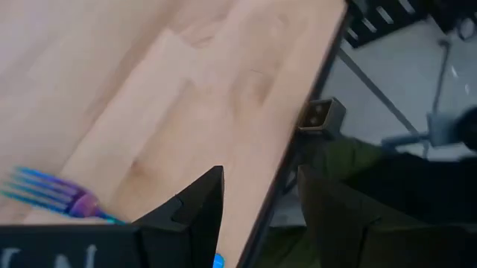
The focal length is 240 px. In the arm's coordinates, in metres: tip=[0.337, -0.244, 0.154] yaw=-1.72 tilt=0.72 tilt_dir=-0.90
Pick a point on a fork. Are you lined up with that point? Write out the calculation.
Fork: at (55, 194)
Spot straight below the gripper: (171, 176)
Error right in the image ≈ -0.093 m
Error up in the image ≈ -0.014 m
Image right, in the arm's axes = (cos(yaw), sin(yaw)) = (cos(-1.72), sin(-1.72)) = (-0.149, -0.989)
Image up, in the arm's axes = (-sin(yaw), cos(yaw)) = (0.989, -0.149)
Move = error right × image right + error up × image up = -0.093 × (-0.149, -0.989) + (-0.014) × (0.989, -0.149) = (0.000, 0.094) m
New position = tip + move = (0.337, -0.244) + (0.000, 0.094) = (0.337, -0.150) m
Distance to move = √(0.000² + 0.094²) = 0.094 m
Lined up (within 0.02 m)? 0.094 ≥ 0.02, so no
